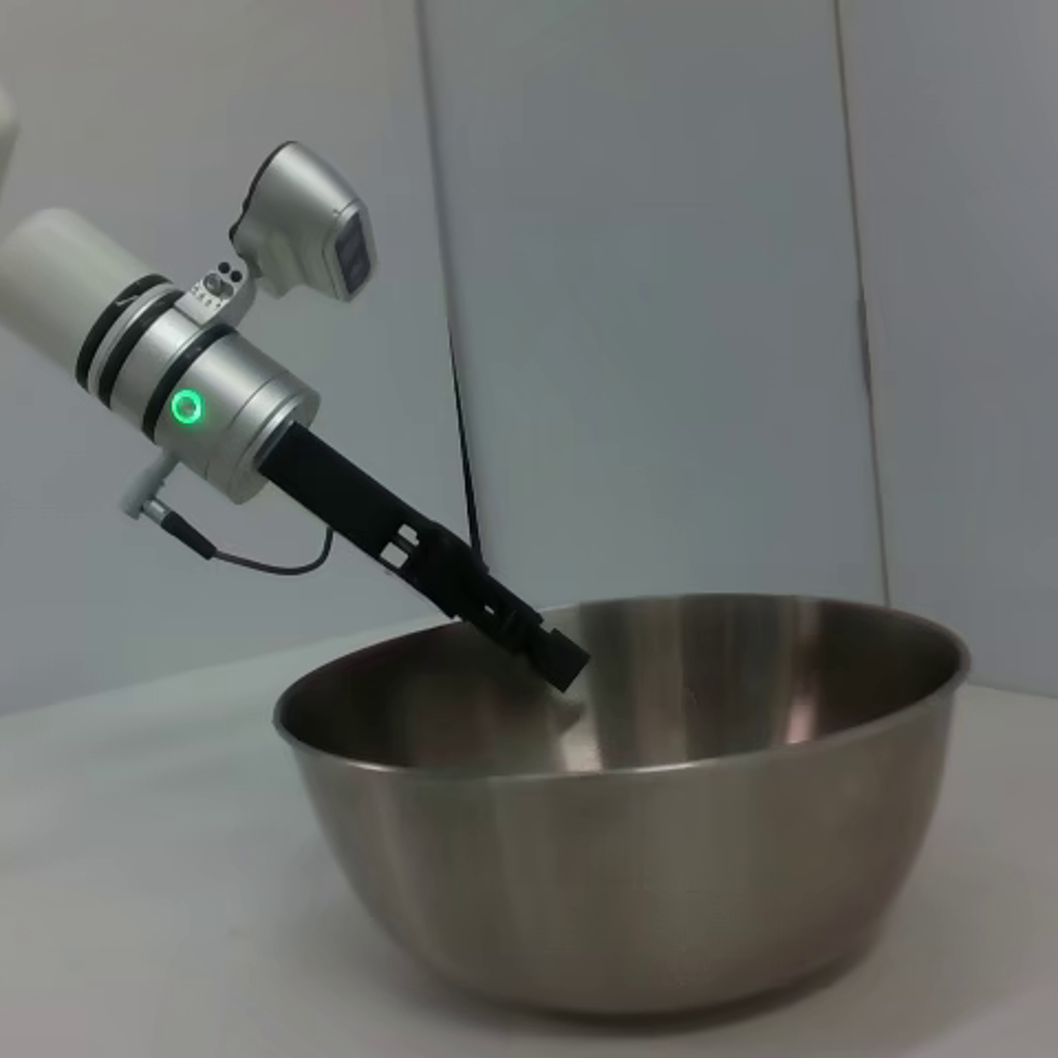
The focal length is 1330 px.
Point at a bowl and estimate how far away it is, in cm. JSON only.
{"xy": [655, 858], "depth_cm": 35.0}
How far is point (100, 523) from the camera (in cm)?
85.1
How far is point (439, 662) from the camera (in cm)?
51.2
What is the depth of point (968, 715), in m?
0.612
